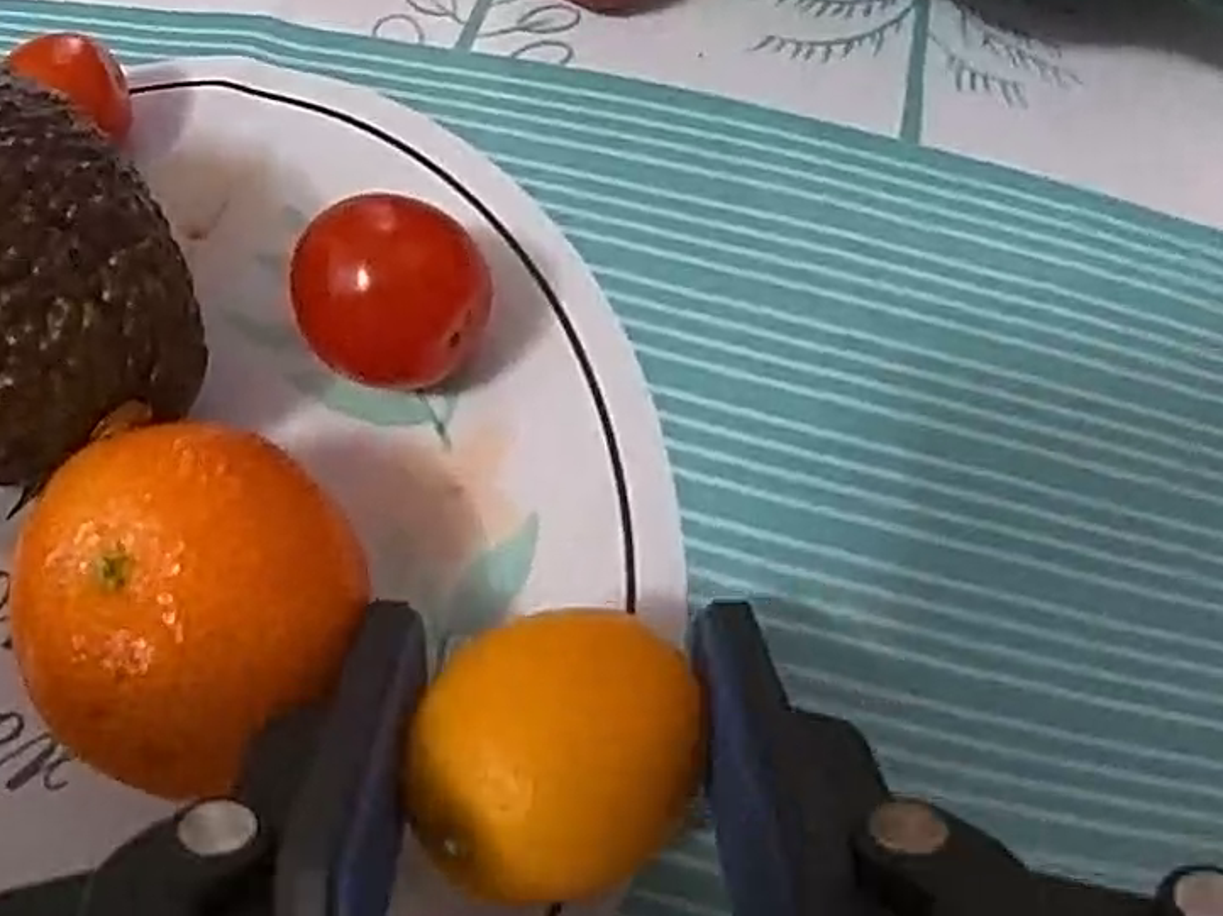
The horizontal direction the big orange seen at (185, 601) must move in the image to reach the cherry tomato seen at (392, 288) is right.
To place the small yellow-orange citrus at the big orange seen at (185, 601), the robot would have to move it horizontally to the left in the image.
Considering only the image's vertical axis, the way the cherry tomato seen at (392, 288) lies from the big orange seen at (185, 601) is up.
